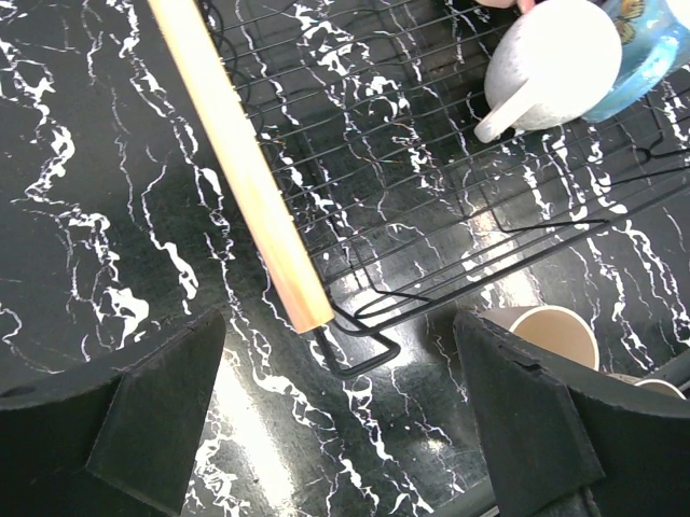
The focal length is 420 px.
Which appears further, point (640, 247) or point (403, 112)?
point (640, 247)

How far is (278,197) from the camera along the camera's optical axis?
183mm

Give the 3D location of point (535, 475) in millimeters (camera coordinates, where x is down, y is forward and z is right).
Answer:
(48, 94, 43)

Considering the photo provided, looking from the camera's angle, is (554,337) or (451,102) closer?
(554,337)

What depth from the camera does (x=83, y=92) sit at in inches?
14.18

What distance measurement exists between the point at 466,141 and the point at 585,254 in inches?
6.75

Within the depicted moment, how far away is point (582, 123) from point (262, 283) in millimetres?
370

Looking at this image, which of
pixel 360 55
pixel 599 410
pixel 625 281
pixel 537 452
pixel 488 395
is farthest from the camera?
pixel 625 281

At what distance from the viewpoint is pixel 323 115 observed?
0.395 meters

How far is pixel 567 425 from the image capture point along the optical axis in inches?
3.12

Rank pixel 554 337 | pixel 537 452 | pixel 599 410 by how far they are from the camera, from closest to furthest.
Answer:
pixel 599 410 < pixel 537 452 < pixel 554 337

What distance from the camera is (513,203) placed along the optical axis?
0.422 metres

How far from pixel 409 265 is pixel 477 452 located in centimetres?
19.2

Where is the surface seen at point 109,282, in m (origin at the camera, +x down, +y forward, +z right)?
(0.017, 0.354, -0.201)

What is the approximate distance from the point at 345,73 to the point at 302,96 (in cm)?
4.8

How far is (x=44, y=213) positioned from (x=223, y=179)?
5.90 inches

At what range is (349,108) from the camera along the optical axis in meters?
0.397

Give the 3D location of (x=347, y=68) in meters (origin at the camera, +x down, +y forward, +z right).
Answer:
(-0.186, 0.401, 0.001)

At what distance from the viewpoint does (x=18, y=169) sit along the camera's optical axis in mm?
348

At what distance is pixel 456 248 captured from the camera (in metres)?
0.408

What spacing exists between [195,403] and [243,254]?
10.33 inches

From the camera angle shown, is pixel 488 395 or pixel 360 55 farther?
pixel 360 55

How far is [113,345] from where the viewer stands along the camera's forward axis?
35.2 cm
